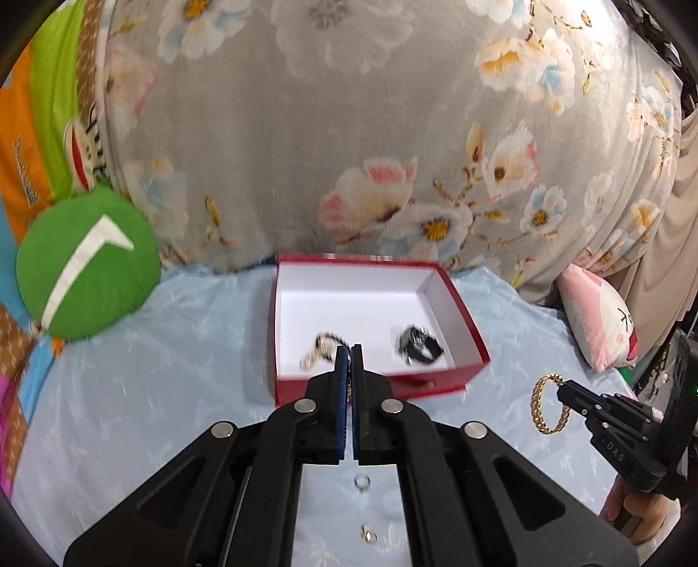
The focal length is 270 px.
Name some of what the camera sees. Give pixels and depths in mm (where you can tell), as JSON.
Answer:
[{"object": "earring", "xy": [369, 533]}, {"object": "floral cushion", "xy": [349, 131], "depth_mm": 396}]

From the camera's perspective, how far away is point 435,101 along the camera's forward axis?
36.5 cm

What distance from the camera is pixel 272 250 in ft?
1.885

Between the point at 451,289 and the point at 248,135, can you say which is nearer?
the point at 248,135

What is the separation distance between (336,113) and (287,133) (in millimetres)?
88

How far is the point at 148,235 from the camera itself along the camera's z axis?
47.0 centimetres

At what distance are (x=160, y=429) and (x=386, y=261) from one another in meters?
0.491

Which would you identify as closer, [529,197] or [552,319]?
[529,197]

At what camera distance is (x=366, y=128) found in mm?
395

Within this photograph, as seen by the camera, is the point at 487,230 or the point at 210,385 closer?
the point at 210,385

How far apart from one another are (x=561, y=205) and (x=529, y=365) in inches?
16.88

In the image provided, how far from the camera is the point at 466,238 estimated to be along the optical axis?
616 millimetres

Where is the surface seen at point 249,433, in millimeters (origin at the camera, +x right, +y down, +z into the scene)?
(-31, 47, 70)

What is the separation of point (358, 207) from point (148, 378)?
0.496 m

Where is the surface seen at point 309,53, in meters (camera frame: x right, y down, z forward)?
(-0.059, -0.347, 0.292)

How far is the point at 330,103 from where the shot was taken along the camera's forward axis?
0.358 meters

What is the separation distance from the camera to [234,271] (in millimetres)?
585

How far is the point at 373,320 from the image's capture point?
0.514 m
